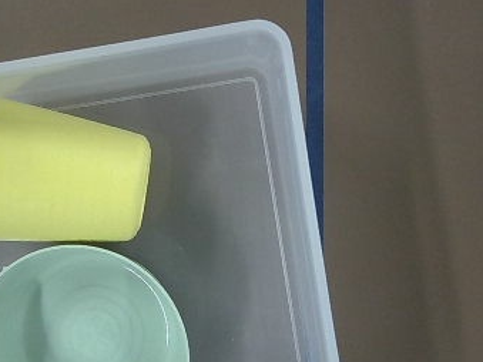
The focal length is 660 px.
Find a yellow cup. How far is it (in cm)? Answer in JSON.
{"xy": [54, 187], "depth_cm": 33.2}
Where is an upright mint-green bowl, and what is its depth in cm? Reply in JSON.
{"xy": [76, 358], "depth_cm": 38.5}
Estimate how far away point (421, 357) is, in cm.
37.6
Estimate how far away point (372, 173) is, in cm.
37.7
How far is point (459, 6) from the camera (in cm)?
37.3
